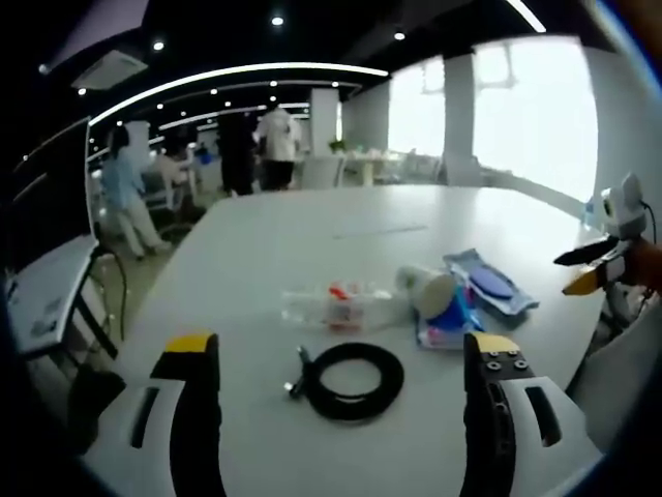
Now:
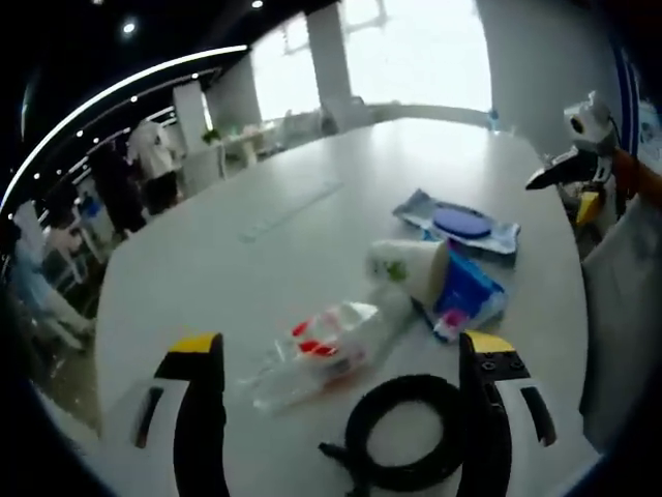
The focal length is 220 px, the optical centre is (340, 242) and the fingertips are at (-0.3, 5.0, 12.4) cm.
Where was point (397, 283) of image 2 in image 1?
[407, 290]
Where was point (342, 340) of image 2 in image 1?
[355, 297]
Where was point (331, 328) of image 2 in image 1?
[353, 290]
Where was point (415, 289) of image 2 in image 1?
[414, 296]
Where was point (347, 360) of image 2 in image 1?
[349, 310]
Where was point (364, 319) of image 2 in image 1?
[376, 295]
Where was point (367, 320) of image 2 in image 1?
[378, 298]
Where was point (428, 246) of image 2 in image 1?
[437, 274]
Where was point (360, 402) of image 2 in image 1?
[341, 344]
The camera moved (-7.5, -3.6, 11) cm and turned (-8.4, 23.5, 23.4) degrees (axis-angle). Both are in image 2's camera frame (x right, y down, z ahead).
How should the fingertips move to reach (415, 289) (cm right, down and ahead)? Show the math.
Match in image 1: (414, 296)
Lens distortion: small
With the camera's turn undone = (414, 296) rotated by (8.4, -23.5, -23.4) degrees = (331, 248)
Shift in x = 331 - 415 = -84 px
Pixels from centre = 331 - 340 = -9 px
Depth = (focal length * move right - pixels from centre * move ahead) / shift = (220 * (-7.5) - (-9) * 11) / (-84) = (-1650 - (-99)) / (-84) = -1551 / (-84) = 18.5 cm
Right of the camera ~ 6.7 cm
Down from the camera ~ 4.2 cm
Offset = (right, down, depth) - fingertips = (6.7, 4.2, 18.5) - (-0.3, 5.0, 12.4) = (7.0, -0.8, 6.1) cm
Between the fingers? no
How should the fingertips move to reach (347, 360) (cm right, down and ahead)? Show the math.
Match in image 1: (349, 310)
Lens distortion: too large to triangulate
Depth by eye ~ 15.9 cm
Right of the camera ~ 0.6 cm
Down from the camera ~ 9.5 cm
Offset = (right, down, depth) - fingertips = (0.6, 9.5, 15.9) - (-0.3, 5.0, 12.4) = (0.9, 4.5, 3.5) cm
Between the fingers? no
